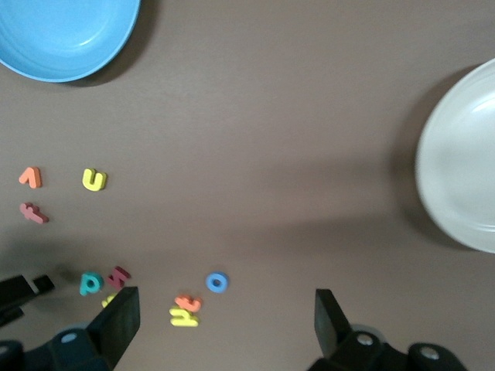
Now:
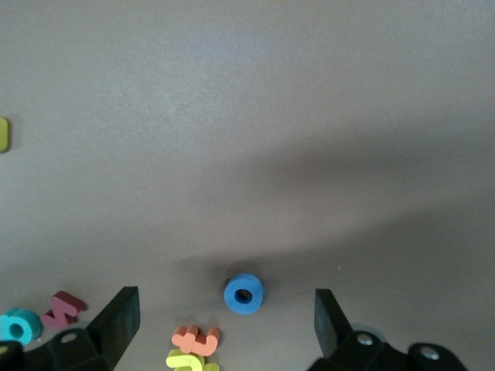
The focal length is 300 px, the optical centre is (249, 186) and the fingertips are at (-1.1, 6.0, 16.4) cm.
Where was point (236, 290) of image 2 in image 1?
[212, 279]
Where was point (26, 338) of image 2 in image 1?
[95, 289]
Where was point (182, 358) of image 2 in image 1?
[178, 310]
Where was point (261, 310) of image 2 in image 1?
[227, 292]
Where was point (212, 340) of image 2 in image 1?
[197, 304]
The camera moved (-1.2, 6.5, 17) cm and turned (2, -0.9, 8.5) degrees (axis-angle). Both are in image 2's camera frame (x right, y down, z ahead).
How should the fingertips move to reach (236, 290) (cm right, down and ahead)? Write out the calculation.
In image 1: (212, 279)
Lens distortion: small
Without the rotation = (212, 279) rotated by (-2, 0.9, -8.5) degrees = (231, 295)
Parallax in x = 231 - 236 = -5 px, too small to triangulate
Depth ≈ 18.7 cm
Right of the camera = (x - centre x) * depth / focal length = (236 - 249) * 18.7 / 300 = -0.8 cm
Down from the camera = (y - centre y) * depth / focal length = (290 - 186) * 18.7 / 300 = 6.5 cm
From the fingertips = (right, down, depth) - fingertips = (-0.8, 6.5, 18.7) - (-1.1, 6.0, 16.4) = (0.3, 0.5, 2.3) cm
Is that point where the fingertips would close? no
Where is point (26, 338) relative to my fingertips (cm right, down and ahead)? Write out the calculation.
In image 1: (95, 289)
Lens distortion: small
Without the rotation = (95, 289) rotated by (-2, 0.9, -8.5) degrees = (117, 322)
Parallax in x = 117 - 26 = 91 px
Pixels from centre = 117 - 249 = -132 px
Depth = (focal length * move right - pixels from centre * move ahead) / parallax = (300 * (-1.2) - (-132) * 17) / 91 = (-360 - (-2244)) / 91 = 1884 / 91 = 20.7 cm
Right of the camera ≈ -15.5 cm
Down from the camera ≈ 10.6 cm
From the fingertips = (right, down, depth) - fingertips = (-15.5, 10.6, 20.7) - (-1.1, 6.0, 16.4) = (-14.4, 4.6, 4.3) cm
Is that point where the fingertips would close? no
